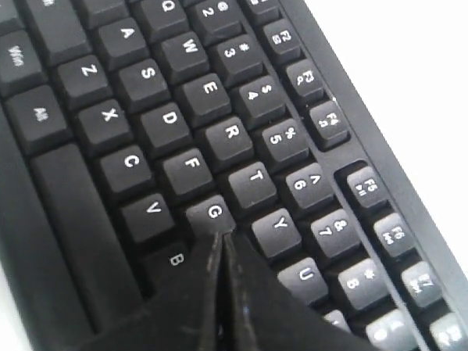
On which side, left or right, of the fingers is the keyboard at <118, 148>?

Left.

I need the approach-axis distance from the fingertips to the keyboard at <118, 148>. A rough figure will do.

3 centimetres.

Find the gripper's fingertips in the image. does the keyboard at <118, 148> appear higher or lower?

Higher.

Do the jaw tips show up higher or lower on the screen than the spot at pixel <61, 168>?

Lower.

